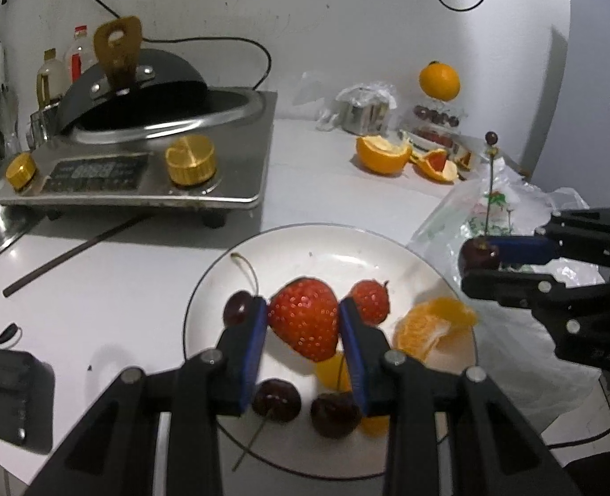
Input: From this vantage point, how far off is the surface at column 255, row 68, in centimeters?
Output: 50.7 centimeters
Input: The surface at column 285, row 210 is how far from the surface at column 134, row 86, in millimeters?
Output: 265 millimeters
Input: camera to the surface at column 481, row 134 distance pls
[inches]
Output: 27.0 inches
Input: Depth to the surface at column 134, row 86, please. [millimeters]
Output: 258 millimeters
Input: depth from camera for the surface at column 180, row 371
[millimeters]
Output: 69 millimeters
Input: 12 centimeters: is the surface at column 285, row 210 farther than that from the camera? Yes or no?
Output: yes
